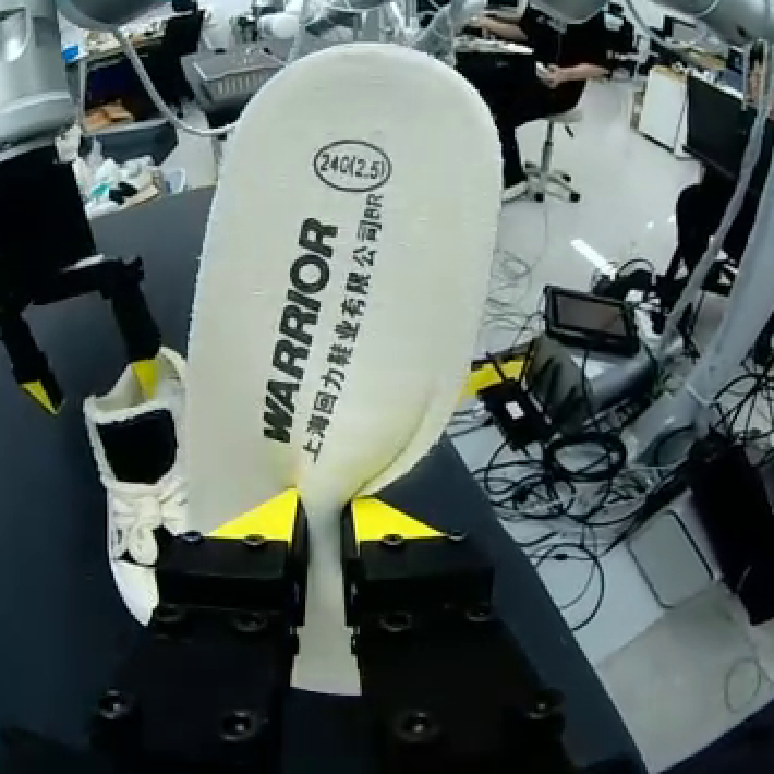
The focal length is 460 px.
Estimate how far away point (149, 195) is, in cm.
127.0
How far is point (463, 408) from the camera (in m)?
1.21
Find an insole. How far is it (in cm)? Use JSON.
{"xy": [358, 195], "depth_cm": 9.3}
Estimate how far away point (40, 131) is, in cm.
22.0
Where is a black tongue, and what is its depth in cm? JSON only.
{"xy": [140, 445], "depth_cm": 29.3}
